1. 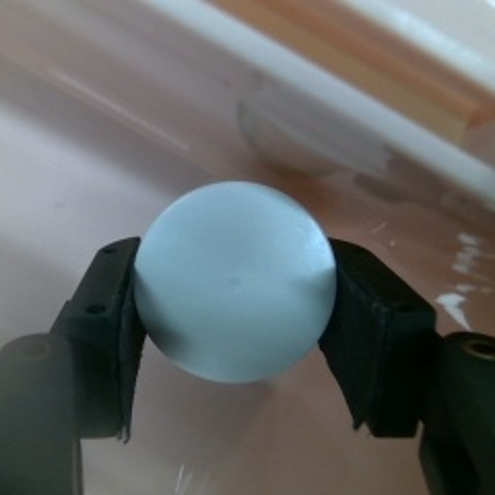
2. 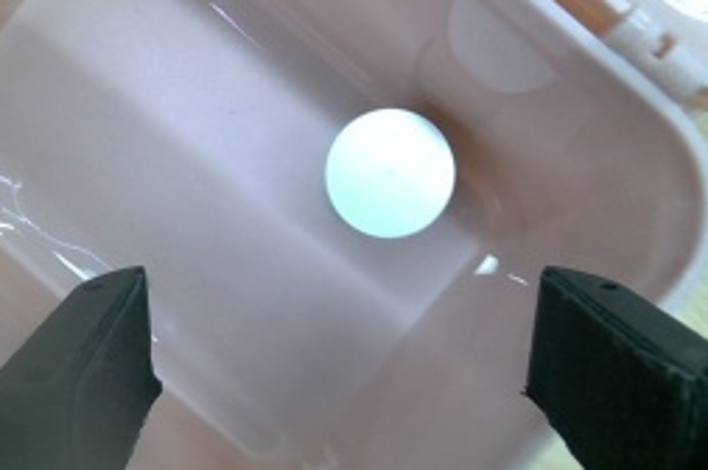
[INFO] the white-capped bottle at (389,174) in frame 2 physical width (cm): 4.0
